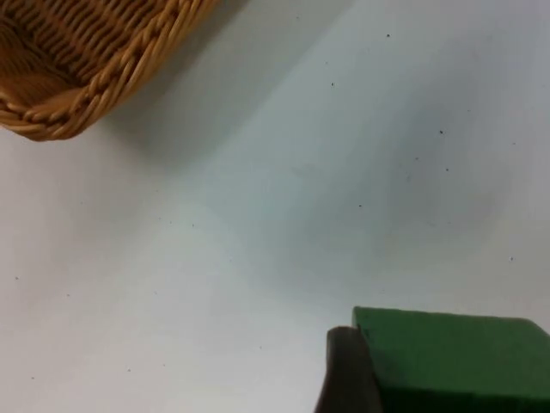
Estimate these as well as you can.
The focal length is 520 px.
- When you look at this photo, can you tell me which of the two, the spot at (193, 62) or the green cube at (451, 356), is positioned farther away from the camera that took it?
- The spot at (193, 62).
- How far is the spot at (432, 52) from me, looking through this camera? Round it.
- 30 centimetres.
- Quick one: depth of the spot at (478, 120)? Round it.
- 30 centimetres.
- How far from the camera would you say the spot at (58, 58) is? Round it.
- 31 centimetres.
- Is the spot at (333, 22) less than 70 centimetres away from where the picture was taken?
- Yes.
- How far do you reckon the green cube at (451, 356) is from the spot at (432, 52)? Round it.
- 23 centimetres.
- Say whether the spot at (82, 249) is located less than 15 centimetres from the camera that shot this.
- No.
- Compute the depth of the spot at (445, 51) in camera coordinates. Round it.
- 30 centimetres.
